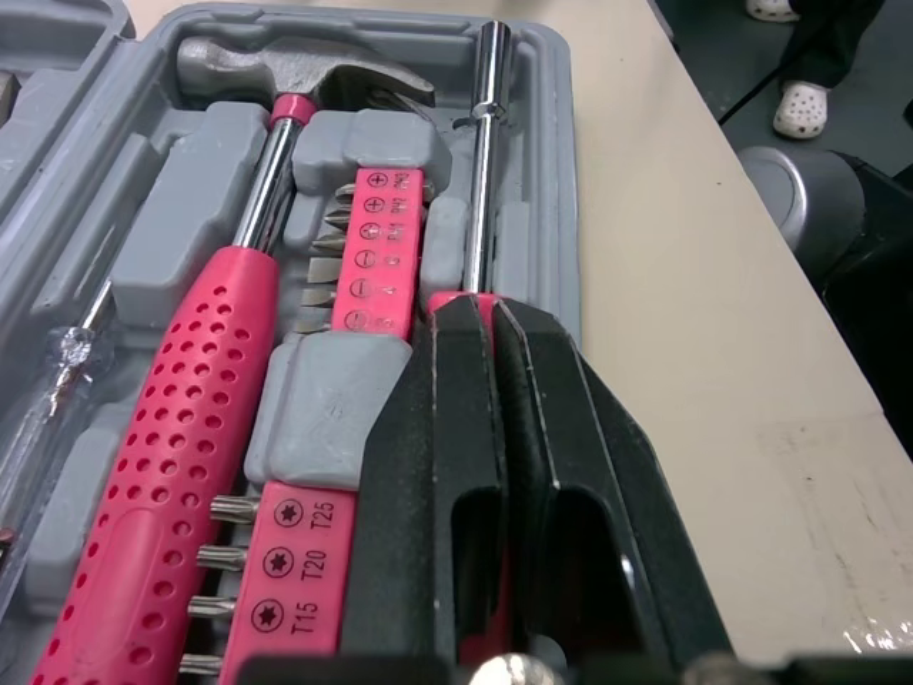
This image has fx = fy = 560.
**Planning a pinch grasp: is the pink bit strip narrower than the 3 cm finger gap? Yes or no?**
Yes.

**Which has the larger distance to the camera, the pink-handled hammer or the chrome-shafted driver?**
The chrome-shafted driver.

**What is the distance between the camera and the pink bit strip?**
11.6 cm.

